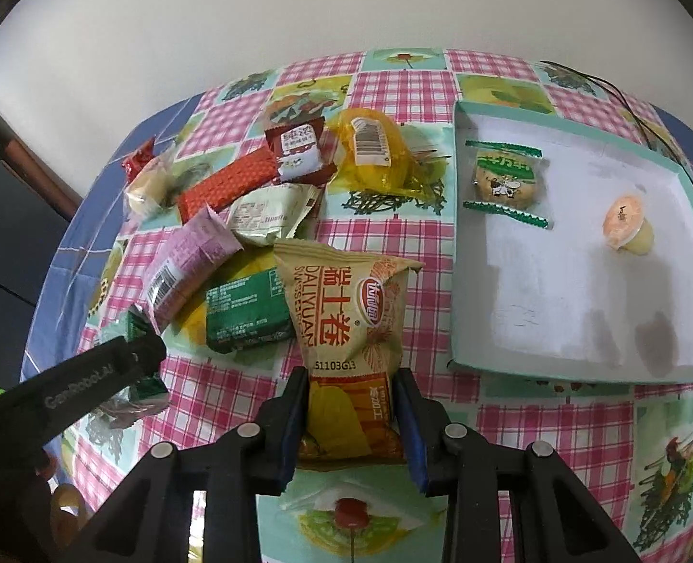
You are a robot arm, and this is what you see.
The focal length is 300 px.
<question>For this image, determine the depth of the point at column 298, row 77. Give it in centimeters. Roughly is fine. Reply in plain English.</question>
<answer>The distance between the lens and the point at column 298, row 77 is 34cm.</answer>
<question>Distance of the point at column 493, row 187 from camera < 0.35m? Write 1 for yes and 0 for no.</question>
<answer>1</answer>
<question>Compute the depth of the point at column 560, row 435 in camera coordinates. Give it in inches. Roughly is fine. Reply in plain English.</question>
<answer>The camera sees the point at column 560, row 435 at a depth of 5in.</answer>
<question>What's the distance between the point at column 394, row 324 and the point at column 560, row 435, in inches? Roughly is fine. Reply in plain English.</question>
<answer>The point at column 394, row 324 and the point at column 560, row 435 are 5in apart.</answer>
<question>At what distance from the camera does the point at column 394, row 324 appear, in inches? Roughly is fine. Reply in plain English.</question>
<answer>The distance between the lens and the point at column 394, row 324 is 4in.</answer>
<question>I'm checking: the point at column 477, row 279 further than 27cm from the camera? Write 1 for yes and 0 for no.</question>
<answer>0</answer>
